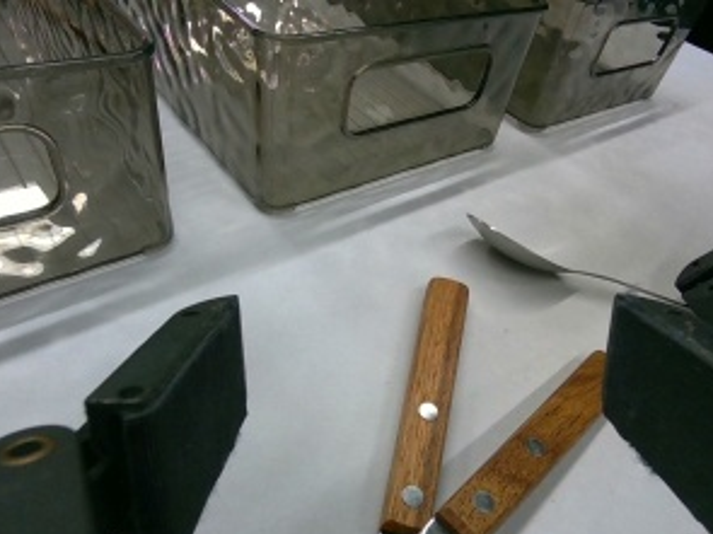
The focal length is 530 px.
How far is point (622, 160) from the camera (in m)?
0.318
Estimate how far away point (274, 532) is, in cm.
14.0
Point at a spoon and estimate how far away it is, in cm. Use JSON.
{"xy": [506, 247], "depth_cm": 22.7}
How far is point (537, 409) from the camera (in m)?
0.167
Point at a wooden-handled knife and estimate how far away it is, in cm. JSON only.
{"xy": [407, 513], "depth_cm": 14.0}
